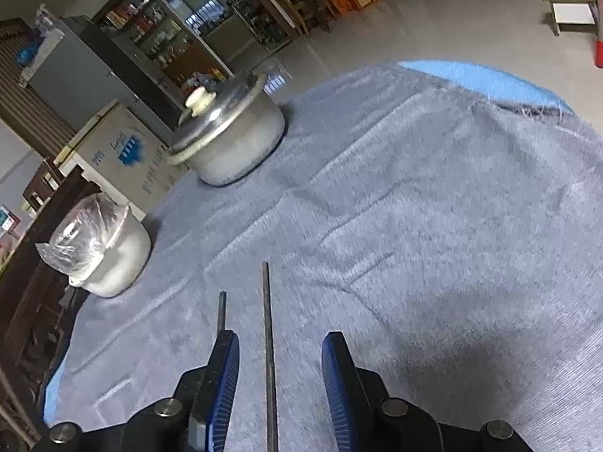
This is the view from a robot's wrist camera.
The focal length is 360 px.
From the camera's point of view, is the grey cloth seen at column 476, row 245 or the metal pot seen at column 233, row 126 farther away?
The metal pot
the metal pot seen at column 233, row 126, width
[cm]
Around 18.8 cm
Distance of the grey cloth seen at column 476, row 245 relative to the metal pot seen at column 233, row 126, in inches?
Around 14.6 in
